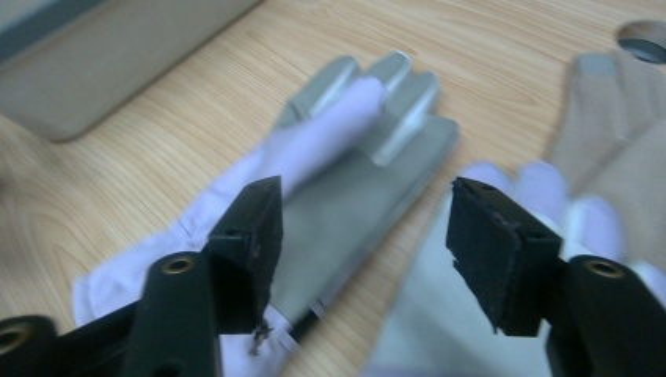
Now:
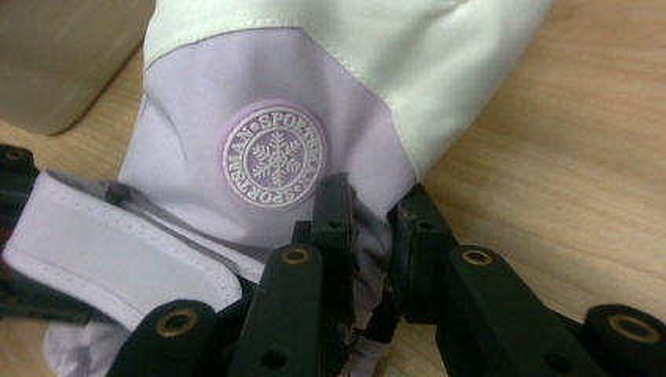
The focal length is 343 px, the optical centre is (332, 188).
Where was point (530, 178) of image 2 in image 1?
[406, 249]
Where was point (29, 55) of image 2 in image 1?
[62, 83]
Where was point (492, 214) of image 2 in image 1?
[378, 269]
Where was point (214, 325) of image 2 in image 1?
on the gripper
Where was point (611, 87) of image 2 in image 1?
hidden
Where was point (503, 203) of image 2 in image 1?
[386, 263]
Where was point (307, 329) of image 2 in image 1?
on the gripper
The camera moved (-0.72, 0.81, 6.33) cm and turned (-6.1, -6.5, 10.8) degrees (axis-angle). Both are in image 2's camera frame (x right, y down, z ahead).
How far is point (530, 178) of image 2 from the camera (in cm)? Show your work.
Match in image 1: (406, 249)
Lens distortion: small
Corrected for the turn = (406, 249) rotated by (6.1, 6.5, -10.8) degrees = (454, 195)
Disparity in x = 454 - 530 = -76 px
Pixels from centre = 454 - 332 = 122 px
Depth = (focal length * move right - pixels from centre * move ahead) / disparity = (343 * (-0.72) - 122 * 6.33) / (-76) = (-246.96 - 772.26) / (-76) = -1019.22 / (-76) = 13.4 cm
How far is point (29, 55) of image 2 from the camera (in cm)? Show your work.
Match in image 1: (62, 83)
Lens distortion: small
Corrected for the turn = (62, 83) rotated by (6.1, 6.5, -10.8) degrees = (96, 99)
Disparity in x = 96 - 29 = 67 px
Pixels from centre = 96 - 332 = -236 px
Depth = (focal length * move right - pixels from centre * move ahead) / disparity = (343 * (-0.72) - (-236) * 6.33) / 67 = (-246.96 - (-1493.88)) / 67 = 1246.92 / 67 = 18.6 cm
